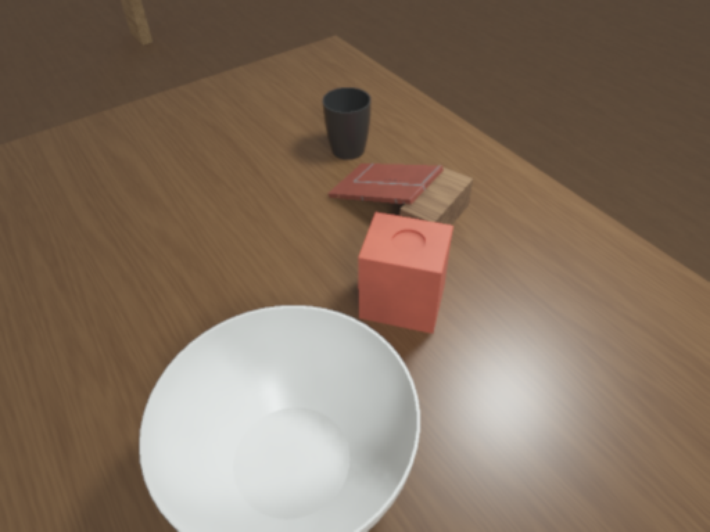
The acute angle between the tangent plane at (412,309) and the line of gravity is 0 degrees.
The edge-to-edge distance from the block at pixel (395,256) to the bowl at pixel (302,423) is 56 millimeters.
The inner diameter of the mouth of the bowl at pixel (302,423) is 177 millimeters.
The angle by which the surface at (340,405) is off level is 37 degrees.
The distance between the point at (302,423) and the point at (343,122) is 344 millimeters.
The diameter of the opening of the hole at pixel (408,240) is 28 millimeters.
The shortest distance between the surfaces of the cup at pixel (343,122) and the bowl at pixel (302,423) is 280 millimeters.
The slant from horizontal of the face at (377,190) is 22 degrees.
